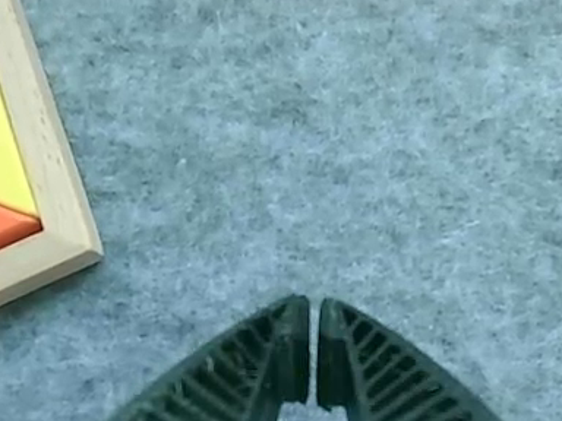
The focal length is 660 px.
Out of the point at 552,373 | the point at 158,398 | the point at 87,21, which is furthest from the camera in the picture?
the point at 87,21

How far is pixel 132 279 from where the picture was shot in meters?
0.166

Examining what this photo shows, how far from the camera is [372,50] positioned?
0.575ft

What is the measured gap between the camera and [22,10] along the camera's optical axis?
19.0 centimetres

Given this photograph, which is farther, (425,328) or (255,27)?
(255,27)

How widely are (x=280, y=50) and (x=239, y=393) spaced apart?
105 mm

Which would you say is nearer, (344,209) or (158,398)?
(158,398)

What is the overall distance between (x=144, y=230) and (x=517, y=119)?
0.098 meters

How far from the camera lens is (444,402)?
96mm

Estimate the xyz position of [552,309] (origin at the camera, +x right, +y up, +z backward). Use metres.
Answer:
(0.062, -0.023, -0.147)

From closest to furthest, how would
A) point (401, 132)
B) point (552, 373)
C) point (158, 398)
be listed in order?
1. point (158, 398)
2. point (552, 373)
3. point (401, 132)

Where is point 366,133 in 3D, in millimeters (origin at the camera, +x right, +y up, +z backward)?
(22, 20, -168)

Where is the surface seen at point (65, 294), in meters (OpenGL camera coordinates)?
(-0.052, -0.020, -0.168)

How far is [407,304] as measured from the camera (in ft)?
0.503

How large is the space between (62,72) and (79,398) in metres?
0.088

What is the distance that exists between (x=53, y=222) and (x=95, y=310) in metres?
0.023

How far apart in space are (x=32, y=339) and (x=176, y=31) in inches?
3.48

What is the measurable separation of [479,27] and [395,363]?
0.106 meters

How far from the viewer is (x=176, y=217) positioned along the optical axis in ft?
0.556

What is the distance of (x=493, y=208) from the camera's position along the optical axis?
15.6cm

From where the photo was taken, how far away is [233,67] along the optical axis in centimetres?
18.0

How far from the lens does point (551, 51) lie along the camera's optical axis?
16.7cm

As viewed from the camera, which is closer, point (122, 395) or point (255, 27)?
point (122, 395)
